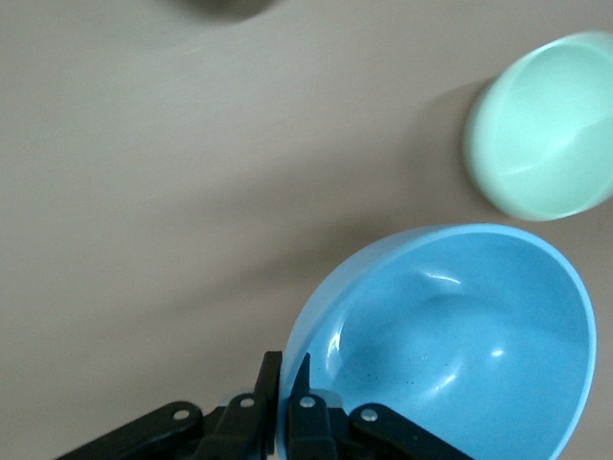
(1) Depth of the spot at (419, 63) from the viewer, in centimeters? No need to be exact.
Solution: About 31 cm.
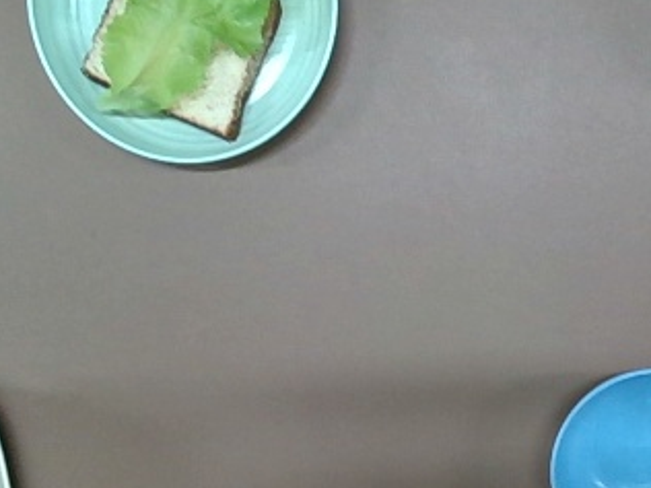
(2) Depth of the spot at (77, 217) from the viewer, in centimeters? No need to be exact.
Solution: About 59 cm.
